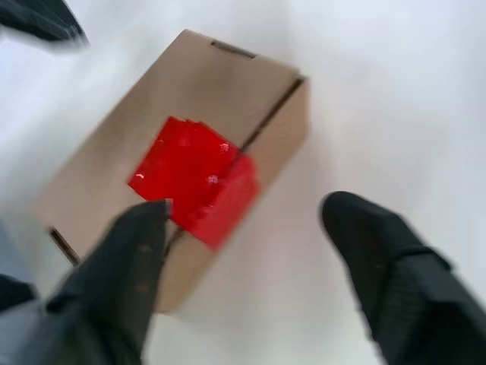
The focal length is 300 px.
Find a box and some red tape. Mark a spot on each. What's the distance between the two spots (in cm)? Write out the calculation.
Box: pixel (250, 98), depth ~ 13.9 cm
Red tape: pixel (191, 166), depth ~ 13.2 cm
Difference in the image plane ~ 4.1 cm
Depth difference = 13.9 - 13.2 = 0.7 cm
Straight-line distance = sqrt(difference in the image plane**2 + depth difference**2) = sqrt(4.1**2 + 0.7**2) = 4.2 cm
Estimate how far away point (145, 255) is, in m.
0.07
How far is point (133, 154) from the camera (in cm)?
14.9
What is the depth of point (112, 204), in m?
0.14
